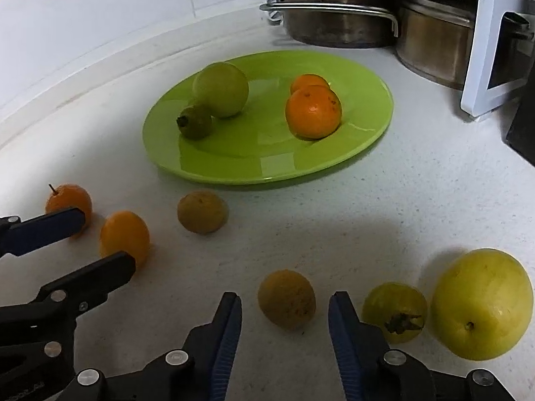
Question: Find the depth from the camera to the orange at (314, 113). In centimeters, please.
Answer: about 20.2 centimeters

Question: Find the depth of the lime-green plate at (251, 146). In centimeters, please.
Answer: about 23.0 centimeters

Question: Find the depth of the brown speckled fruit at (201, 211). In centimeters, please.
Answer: about 17.2 centimeters

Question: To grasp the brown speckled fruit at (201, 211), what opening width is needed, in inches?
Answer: about 1.2 inches

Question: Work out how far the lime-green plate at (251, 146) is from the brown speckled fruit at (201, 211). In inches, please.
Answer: about 3.2 inches

